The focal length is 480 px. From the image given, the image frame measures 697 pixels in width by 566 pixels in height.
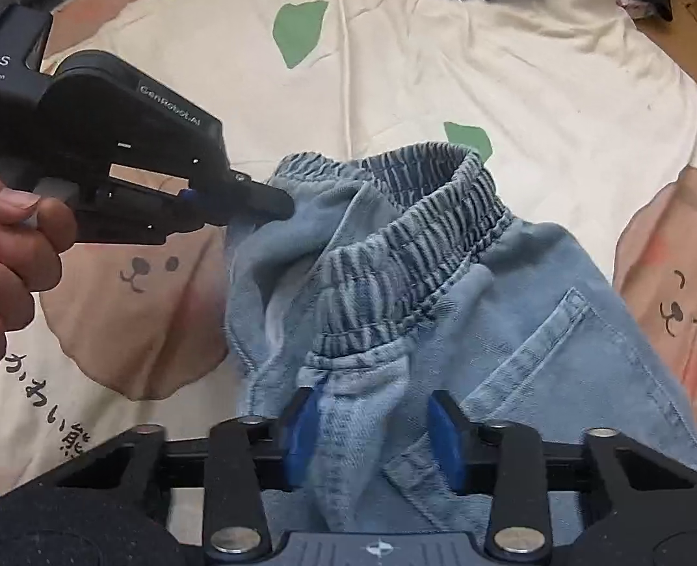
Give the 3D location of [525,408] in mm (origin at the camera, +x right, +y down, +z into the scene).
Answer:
(82, 59, 212)

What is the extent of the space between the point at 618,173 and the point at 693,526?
0.372 meters

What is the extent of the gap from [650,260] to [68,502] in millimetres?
392

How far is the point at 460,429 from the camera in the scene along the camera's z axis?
0.098 m

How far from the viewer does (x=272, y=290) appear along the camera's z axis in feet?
0.775

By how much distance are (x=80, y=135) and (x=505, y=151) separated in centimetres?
30.2

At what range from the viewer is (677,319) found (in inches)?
12.40

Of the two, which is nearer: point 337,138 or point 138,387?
point 138,387

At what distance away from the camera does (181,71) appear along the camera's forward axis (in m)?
0.384

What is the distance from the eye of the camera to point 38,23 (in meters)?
0.176

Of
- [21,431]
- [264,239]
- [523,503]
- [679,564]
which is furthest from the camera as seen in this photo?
[21,431]

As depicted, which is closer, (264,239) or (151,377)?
(264,239)

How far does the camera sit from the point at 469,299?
0.751 ft

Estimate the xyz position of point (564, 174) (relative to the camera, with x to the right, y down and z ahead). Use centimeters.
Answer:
(17.1, -8.7, 35.2)

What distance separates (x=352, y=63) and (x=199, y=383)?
28.1cm

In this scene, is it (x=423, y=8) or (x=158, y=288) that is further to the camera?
(x=423, y=8)

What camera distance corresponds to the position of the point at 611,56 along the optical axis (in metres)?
0.391

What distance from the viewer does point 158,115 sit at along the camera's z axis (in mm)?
188

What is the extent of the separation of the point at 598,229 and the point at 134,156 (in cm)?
32.2

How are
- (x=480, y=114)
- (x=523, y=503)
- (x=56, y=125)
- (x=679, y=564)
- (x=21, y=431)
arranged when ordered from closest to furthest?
(x=679, y=564) → (x=523, y=503) → (x=56, y=125) → (x=21, y=431) → (x=480, y=114)

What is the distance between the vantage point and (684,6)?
46.4cm

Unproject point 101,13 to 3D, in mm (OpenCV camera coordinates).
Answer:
(-278, -295, 421)

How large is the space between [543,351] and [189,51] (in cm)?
38.4
